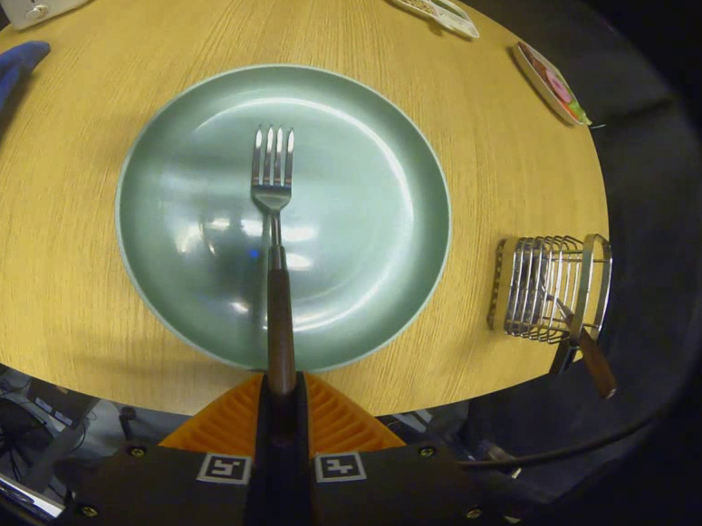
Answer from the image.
Distance from camera to the steel fork near 274,196: does it exceed 30 centimetres? Format: JSON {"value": false}
quick q: point 309,301 under 37 centimetres from the cam? Format: JSON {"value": true}
Does point 495,267 fall at a range of less than 50 centimetres from the camera? Format: JSON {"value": true}
Is the gap between the camera and point 390,67 smaller than 36 centimetres? Format: JSON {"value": true}
Point 449,348 further away than point 61,129? Format: JSON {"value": true}
Can you tell how far point 335,224 is from the camera (cm)? Format: JSON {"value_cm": 18.6}
From where this photo was taken, how far away is point 380,301 (cm)? Format: JSON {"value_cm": 19.3}
